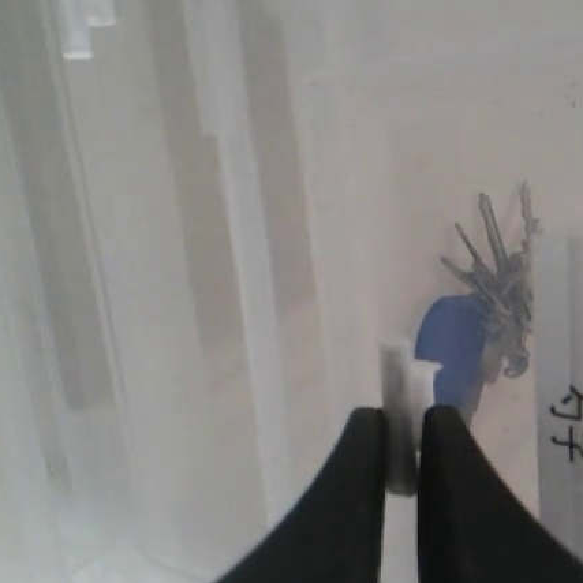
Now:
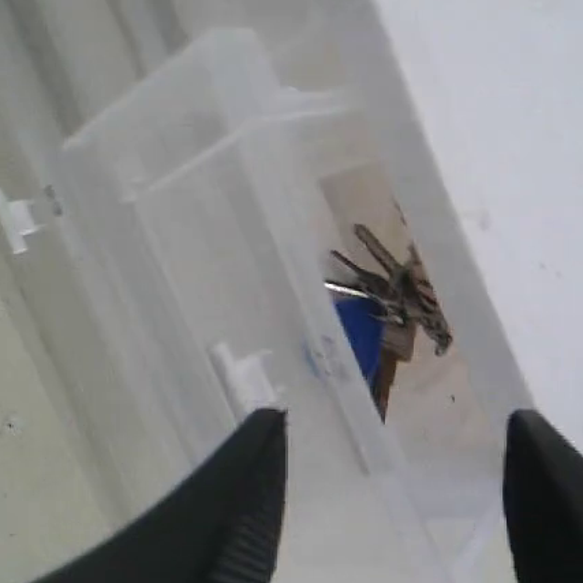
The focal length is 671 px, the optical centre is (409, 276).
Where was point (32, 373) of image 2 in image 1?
out of view
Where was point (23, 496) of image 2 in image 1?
out of view
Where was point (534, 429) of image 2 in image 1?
on the gripper
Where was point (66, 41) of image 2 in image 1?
out of view
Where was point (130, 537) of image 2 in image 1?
on the gripper
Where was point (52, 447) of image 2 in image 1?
out of view
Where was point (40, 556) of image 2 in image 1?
out of view
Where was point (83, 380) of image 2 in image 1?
out of view
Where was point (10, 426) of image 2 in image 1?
out of view
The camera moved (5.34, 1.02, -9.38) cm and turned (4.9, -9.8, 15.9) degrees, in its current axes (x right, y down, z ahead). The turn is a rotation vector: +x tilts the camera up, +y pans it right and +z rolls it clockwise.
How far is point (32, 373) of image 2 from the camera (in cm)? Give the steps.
Match in image 1: out of view, so can't triangulate
Depth by eye ≈ 30.7 cm
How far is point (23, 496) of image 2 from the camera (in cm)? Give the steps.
Match in image 1: out of view, so can't triangulate
Depth by eye ≈ 29.2 cm
